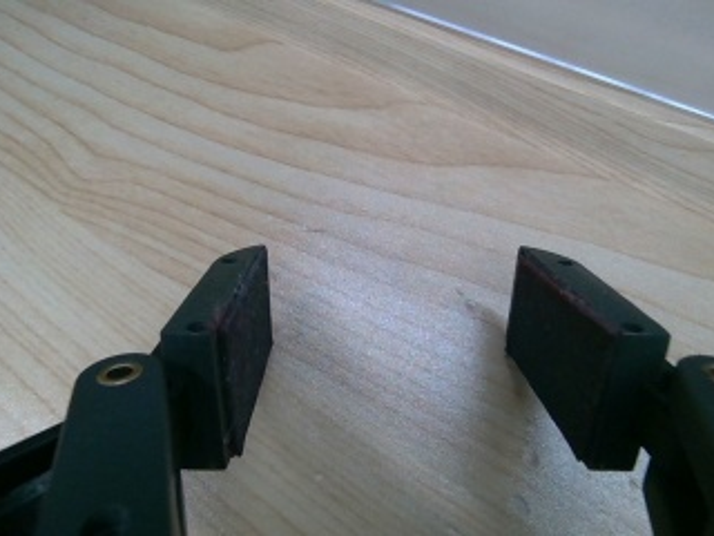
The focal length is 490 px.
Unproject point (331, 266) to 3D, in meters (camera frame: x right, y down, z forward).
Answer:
(-0.006, 0.000, 0.118)

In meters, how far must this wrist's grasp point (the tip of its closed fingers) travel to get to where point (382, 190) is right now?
0.032

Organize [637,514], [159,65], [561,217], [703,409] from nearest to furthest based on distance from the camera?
[703,409] → [637,514] → [561,217] → [159,65]

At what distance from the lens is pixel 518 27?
14.9 centimetres

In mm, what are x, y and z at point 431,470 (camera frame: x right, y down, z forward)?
(15, 40, 96)

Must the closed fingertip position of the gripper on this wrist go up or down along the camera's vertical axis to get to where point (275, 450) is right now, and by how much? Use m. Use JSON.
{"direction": "down", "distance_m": 0.030}

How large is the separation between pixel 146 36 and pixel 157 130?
4.4cm

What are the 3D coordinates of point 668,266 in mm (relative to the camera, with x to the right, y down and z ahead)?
(77, 0, 119)

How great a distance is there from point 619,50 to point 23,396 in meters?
0.176

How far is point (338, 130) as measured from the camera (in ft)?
0.458

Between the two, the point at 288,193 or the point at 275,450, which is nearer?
the point at 275,450

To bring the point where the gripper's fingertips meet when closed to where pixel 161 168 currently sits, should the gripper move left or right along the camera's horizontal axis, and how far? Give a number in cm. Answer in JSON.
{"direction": "left", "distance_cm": 6.1}

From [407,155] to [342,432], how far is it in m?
0.076

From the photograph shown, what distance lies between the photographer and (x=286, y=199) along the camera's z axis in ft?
0.419

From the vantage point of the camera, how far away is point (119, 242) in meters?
0.121

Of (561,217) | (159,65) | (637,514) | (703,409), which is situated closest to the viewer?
(703,409)

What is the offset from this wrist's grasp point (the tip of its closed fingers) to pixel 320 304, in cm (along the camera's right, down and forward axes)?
(-1.6, 0.2, 0.1)

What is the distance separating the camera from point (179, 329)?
0.065 m

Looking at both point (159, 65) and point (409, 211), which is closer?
point (409, 211)

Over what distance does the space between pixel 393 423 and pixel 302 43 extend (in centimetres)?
12.3

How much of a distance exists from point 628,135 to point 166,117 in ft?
0.441

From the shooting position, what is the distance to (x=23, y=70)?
5.96 inches

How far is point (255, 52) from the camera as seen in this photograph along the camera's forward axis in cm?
15.6

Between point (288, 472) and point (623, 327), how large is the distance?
6.6 cm

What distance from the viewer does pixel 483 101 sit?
5.72 inches

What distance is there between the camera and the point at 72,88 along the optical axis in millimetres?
148

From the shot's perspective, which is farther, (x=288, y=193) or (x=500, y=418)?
(x=288, y=193)
